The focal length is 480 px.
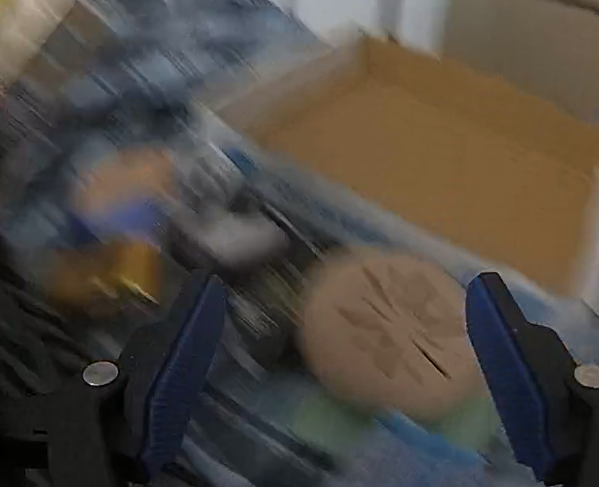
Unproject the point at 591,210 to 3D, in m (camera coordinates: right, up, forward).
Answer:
(0.197, 0.015, 0.285)

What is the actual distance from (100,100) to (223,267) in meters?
0.174

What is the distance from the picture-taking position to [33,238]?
240 mm

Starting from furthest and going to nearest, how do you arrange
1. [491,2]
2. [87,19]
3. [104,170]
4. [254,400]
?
[491,2], [104,170], [254,400], [87,19]

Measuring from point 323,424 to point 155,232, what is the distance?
0.107 meters

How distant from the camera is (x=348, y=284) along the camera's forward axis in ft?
0.641

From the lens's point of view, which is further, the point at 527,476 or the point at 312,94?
the point at 312,94

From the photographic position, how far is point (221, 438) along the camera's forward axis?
17.9 cm

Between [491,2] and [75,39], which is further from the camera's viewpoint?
[491,2]

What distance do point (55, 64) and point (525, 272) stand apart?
0.801ft

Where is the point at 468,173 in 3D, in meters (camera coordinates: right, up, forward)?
(0.112, 0.045, 0.306)

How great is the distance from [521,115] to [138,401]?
337 millimetres

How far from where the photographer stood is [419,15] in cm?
146.5

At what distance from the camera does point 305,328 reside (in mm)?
179

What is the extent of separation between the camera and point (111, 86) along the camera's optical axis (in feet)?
1.049

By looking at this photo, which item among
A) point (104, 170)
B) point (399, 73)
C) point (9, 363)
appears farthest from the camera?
point (399, 73)

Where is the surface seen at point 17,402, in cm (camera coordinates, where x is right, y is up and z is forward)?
(-5.1, -3.1, 7.4)

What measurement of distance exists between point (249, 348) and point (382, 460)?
0.068 meters

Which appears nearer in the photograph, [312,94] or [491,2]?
[312,94]

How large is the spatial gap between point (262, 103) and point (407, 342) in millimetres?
198

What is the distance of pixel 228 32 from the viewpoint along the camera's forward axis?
0.412 meters

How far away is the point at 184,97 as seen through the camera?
328 mm

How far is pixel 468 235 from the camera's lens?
0.875 ft
